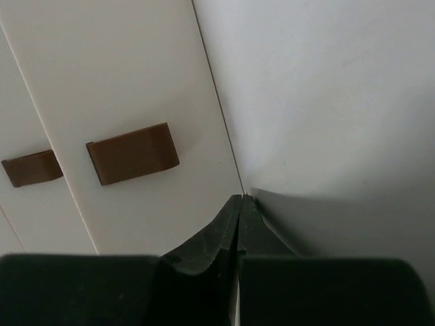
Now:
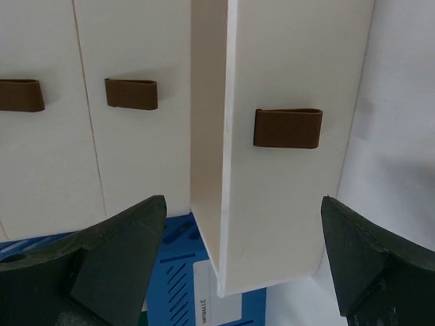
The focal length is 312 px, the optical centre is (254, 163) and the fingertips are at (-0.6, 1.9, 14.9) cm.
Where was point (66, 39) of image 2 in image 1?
out of view
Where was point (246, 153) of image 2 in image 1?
[99, 198]
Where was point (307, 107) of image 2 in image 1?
[153, 124]
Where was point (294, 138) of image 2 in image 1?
[144, 163]
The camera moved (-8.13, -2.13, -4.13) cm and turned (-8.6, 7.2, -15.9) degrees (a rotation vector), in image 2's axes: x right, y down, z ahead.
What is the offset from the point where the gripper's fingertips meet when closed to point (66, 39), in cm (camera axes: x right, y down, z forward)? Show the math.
Match in image 1: out of view, so can't triangulate
Depth by eye ≈ 21.3 cm
Right of the camera ≈ -13.0 cm
Down from the camera ≈ -8.6 cm
Offset = (right, down, depth) − fingertips = (-13.0, -8.6, 21.3) − (-0.6, 1.9, 14.9) = (-12.4, -10.5, 6.4) cm
Between the fingers? no
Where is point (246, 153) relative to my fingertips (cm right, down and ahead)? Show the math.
Match in image 1: (99, 198)
Lens distortion: small
With the camera's turn undone = (99, 198) rotated by (8.6, -7.2, 15.9) degrees = (49, 99)
Disparity in x = 49 − 246 = -197 px
Pixels from centre = 49 − 254 = -205 px
Depth = (focal length × move right − pixels from centre × move ahead) / disparity = (312 × (-8.13) − (-205) × (-4.13)) / (-197) = (-2536.56 − 846.65) / (-197) = -3383.21 / (-197) = 17.2 cm
Right of the camera = (x − centre x) × depth / focal length = (246 − 254) × 17.2 / 312 = -0.4 cm
Down from the camera = (y − centre y) × depth / focal length = (153 − 163) × 17.2 / 312 = -0.6 cm
Offset = (right, down, depth) − fingertips = (-0.4, -0.6, 17.2) − (-0.6, 1.9, 14.9) = (0.2, -2.5, 2.3) cm
Between the fingers? no
